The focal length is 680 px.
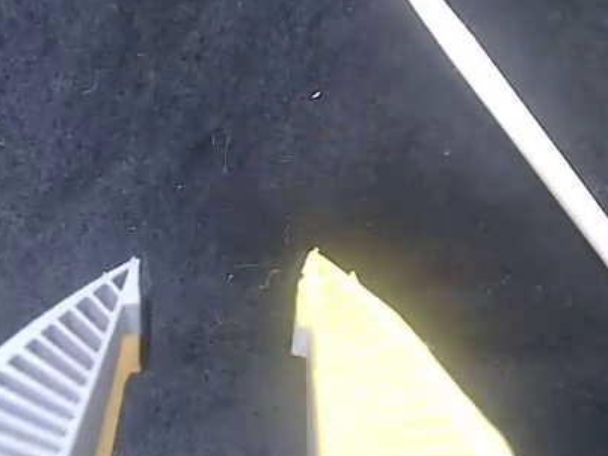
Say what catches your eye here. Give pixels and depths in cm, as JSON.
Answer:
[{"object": "stray chopstick", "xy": [534, 151], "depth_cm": 15.8}]

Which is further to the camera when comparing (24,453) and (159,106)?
(159,106)

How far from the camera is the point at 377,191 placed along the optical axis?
0.511 feet

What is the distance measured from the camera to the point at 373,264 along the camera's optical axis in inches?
6.24

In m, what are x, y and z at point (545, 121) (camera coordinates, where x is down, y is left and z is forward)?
(-0.023, -0.052, 0.157)

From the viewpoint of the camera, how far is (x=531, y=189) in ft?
0.523

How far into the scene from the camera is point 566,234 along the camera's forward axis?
0.532ft

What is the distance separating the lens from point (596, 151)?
0.160m

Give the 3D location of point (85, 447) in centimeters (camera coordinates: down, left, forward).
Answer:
(2.9, 2.9, 9.0)

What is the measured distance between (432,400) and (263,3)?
9.0 centimetres

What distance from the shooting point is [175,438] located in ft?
0.525

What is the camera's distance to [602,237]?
0.536 ft

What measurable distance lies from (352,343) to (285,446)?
0.065 meters

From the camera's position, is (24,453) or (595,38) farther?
(595,38)

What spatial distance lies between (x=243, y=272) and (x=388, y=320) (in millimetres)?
49

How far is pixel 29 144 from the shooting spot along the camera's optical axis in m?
0.145

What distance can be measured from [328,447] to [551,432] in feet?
0.330
